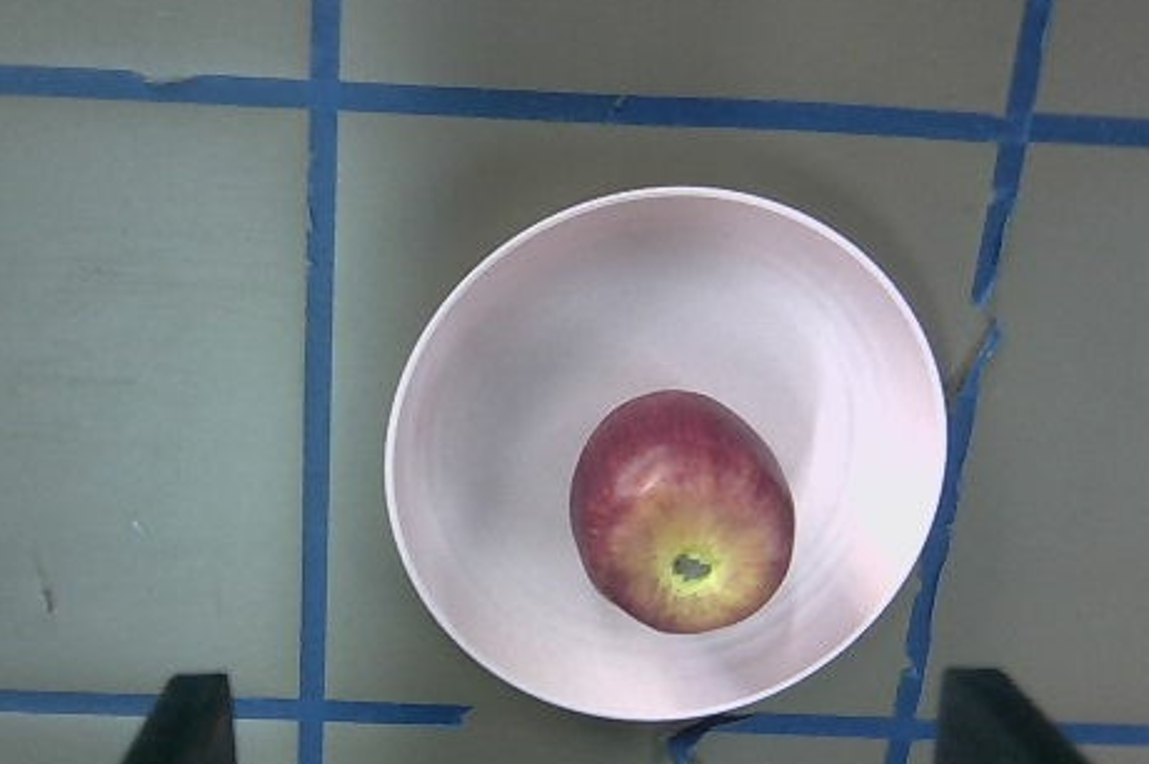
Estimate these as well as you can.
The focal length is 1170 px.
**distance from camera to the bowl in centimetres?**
41.1

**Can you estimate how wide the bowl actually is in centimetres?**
19.6

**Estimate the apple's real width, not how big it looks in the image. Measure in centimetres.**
6.9

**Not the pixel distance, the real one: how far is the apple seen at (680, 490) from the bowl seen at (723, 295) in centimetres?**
8.6

